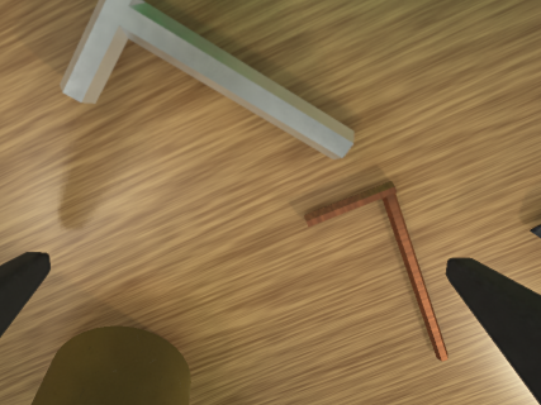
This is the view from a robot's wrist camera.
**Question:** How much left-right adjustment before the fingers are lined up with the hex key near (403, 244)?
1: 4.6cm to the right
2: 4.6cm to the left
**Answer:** 1: 4.6cm to the right

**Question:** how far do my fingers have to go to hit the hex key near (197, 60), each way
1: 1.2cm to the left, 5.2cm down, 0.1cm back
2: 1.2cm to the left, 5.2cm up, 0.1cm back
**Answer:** 2: 1.2cm to the left, 5.2cm up, 0.1cm back

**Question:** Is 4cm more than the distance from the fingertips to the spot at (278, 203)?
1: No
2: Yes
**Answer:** 2: Yes

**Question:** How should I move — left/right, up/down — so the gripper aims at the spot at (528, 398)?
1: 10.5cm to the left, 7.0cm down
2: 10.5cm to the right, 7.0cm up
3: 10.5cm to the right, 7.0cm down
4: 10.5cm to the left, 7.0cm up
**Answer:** 3: 10.5cm to the right, 7.0cm down

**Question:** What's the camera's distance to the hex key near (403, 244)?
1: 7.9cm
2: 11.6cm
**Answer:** 2: 11.6cm

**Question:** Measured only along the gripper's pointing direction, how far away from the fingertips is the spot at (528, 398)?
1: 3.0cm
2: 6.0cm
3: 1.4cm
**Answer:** 1: 3.0cm

